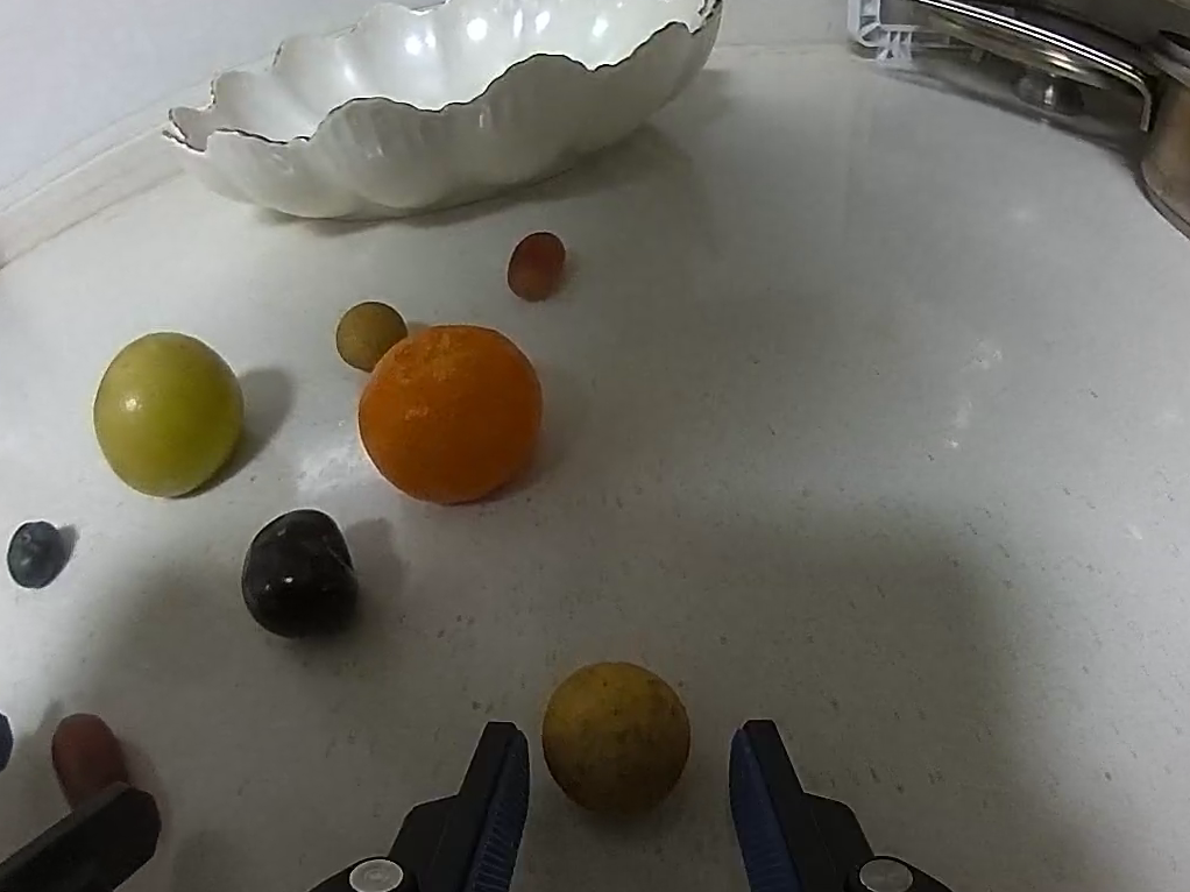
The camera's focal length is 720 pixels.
[request] What width must the gripper clear to close on the small yellow-brown fruit at (x=615, y=736), in cm?
[reply] 2.6 cm
[request] I want to know how far the small yellow-brown fruit at (x=615, y=736) is from the camera. (Unit: cm)
[reply] 11.6 cm
